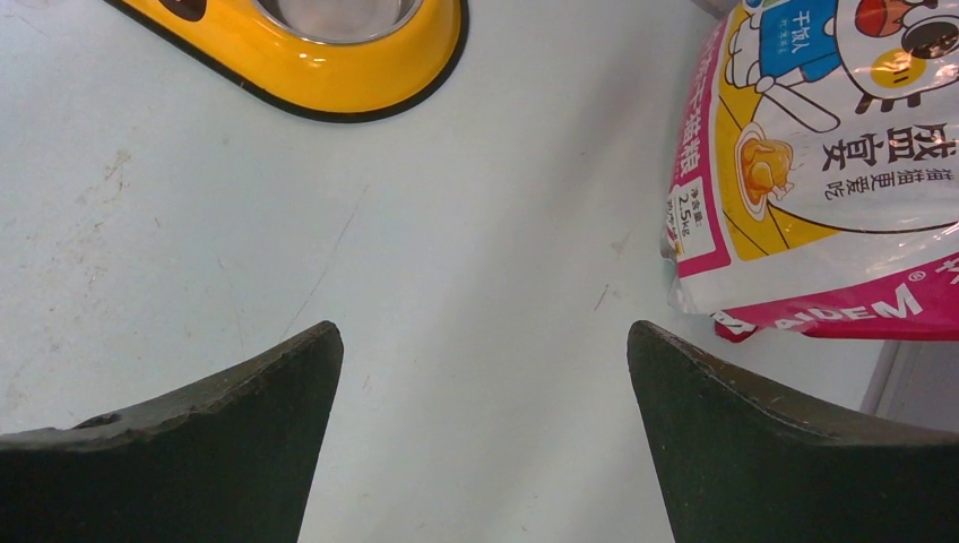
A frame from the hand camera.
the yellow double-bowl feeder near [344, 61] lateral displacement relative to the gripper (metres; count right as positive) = -0.099
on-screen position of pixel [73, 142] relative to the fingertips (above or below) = above
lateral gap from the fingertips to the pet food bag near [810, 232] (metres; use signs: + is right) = 0.187
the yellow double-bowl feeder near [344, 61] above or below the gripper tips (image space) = above
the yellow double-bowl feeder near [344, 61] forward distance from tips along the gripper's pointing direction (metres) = 0.258
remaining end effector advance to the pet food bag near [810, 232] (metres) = 0.111
